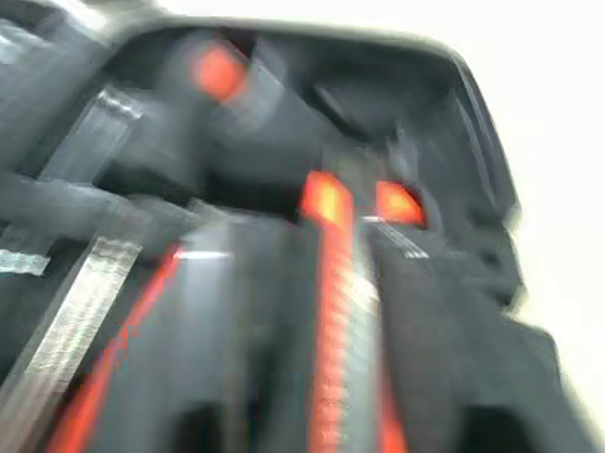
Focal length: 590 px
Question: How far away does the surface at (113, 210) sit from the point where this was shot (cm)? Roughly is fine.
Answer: 16cm.

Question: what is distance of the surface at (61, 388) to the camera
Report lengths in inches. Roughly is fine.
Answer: 5in.

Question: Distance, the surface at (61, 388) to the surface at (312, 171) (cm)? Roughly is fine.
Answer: 9cm.

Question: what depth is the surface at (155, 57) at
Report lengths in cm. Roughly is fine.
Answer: 23cm.

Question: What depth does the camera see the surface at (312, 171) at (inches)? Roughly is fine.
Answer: 7in.

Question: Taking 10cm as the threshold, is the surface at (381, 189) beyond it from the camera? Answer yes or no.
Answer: Yes.

